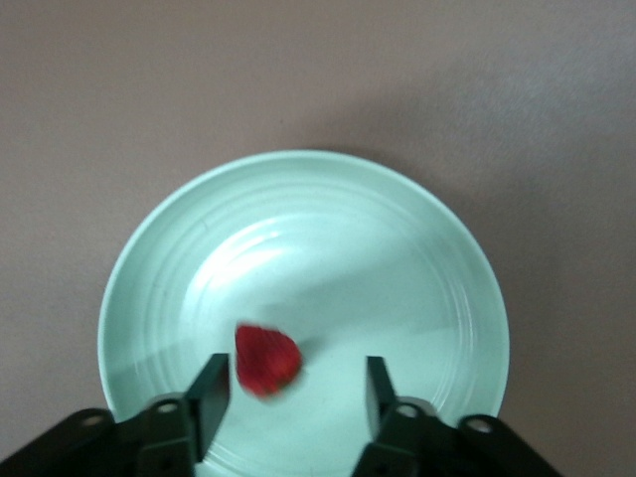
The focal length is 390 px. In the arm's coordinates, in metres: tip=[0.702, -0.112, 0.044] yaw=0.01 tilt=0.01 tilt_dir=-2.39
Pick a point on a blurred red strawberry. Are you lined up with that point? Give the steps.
Blurred red strawberry: at (267, 359)
Spot straight below the gripper: (299, 373)
Error right in the image ≈ -0.014 m
Error up in the image ≈ 0.009 m
Image right, in the arm's axes = (cos(yaw), sin(yaw)) = (cos(0.01), sin(0.01)) = (1.000, 0.010)
Image up, in the arm's axes = (-sin(yaw), cos(yaw)) = (-0.010, 1.000)
Move = error right · image right + error up · image up = -0.014 · (1.000, 0.010) + 0.009 · (-0.010, 1.000) = (-0.014, 0.009) m
Goal = tip + move = (0.702, -0.112) + (-0.014, 0.009) = (0.688, -0.103) m
Distance to move = √((-0.014)² + 0.009²) = 0.017 m
Lined up (within 0.02 m)? 0.017 < 0.02, so yes
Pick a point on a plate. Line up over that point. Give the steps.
Plate: at (329, 228)
Spot straight below the gripper: (299, 373)
Error right in the image ≈ 0.016 m
Error up in the image ≈ 0.066 m
Image right, in the arm's axes = (cos(yaw), sin(yaw)) = (cos(0.01), sin(0.01)) = (1.000, 0.010)
Image up, in the arm's axes = (-sin(yaw), cos(yaw)) = (-0.010, 1.000)
Move = error right · image right + error up · image up = 0.016 · (1.000, 0.010) + 0.066 · (-0.010, 1.000) = (0.015, 0.066) m
Goal = tip + move = (0.702, -0.112) + (0.015, 0.066) = (0.717, -0.046) m
Distance to move = √(0.015² + 0.066²) = 0.068 m
Lined up already (within 0.02 m)? 0.068 ≥ 0.02, so no
